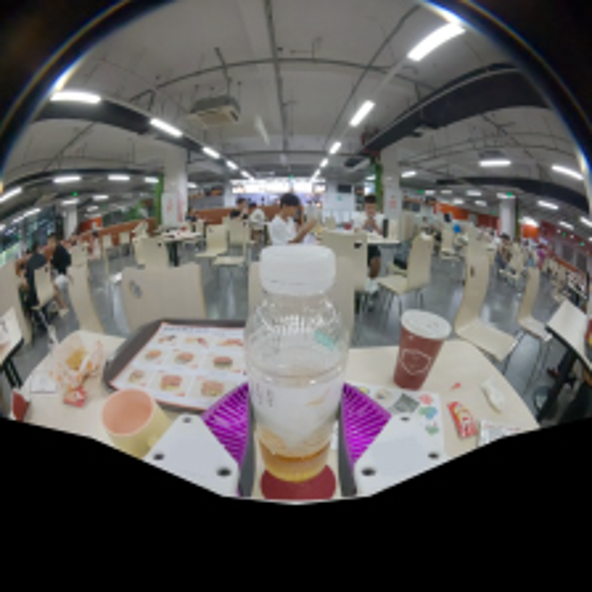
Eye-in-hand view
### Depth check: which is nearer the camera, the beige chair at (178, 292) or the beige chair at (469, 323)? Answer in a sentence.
In the depth comparison of the beige chair at (178, 292) and the beige chair at (469, 323), the closer one is the beige chair at (178, 292).

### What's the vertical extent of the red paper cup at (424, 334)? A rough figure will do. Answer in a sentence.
The red paper cup at (424, 334) stands 12cm high.

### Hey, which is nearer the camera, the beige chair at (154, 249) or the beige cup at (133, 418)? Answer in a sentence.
Checking the beige chair at (154, 249) against the beige cup at (133, 418), the one with less depth is the beige cup.

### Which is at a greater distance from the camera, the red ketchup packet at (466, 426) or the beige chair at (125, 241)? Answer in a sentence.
Between the red ketchup packet at (466, 426) and the beige chair at (125, 241), the one lying at greater depth is the beige chair.

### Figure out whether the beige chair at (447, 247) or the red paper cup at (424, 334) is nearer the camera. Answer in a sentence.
When the red paper cup at (424, 334) and the beige chair at (447, 247) are compared by distance to the camera, the closer is the red paper cup.

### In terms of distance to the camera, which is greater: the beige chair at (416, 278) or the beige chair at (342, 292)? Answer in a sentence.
Between the beige chair at (416, 278) and the beige chair at (342, 292), the object deeper in the scene is the beige chair at (416, 278).

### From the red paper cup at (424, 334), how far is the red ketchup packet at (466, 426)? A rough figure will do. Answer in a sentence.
The straight-line distance between the red paper cup at (424, 334) and the red ketchup packet at (466, 426) is 18cm.

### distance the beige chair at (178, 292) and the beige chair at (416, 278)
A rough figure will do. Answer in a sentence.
Between the beige chair at (178, 292) and the beige chair at (416, 278), the distance is 168cm.

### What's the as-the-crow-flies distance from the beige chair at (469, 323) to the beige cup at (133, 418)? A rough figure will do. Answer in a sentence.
distance from the beige chair at (469, 323) to the beige cup at (133, 418) is roughly 163cm

